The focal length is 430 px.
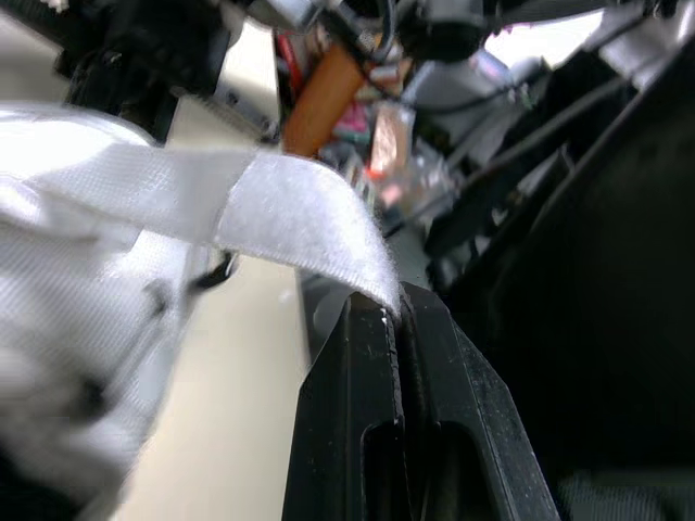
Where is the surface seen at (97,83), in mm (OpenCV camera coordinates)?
(-89, -63, 150)

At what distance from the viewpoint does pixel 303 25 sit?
14.2 cm

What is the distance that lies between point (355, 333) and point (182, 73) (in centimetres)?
13.0

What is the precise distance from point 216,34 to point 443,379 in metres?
0.161

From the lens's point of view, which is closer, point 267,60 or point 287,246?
point 287,246

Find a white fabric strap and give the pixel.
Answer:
(270, 201)

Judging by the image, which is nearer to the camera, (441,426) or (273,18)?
(441,426)

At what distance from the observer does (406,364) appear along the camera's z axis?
7.0 cm

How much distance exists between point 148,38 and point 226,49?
0.113 ft

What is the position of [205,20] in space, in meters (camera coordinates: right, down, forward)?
(-0.054, -0.092, 0.160)

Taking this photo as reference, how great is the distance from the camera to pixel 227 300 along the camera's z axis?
19.9cm

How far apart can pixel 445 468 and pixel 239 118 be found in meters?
0.182

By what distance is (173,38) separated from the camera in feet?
0.491

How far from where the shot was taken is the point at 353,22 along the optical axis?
165 millimetres

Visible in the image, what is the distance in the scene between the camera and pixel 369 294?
0.251ft

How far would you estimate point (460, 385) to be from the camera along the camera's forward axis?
0.207ft

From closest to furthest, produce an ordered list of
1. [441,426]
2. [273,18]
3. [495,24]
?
[441,426] → [273,18] → [495,24]

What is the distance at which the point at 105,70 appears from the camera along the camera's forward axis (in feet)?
0.497
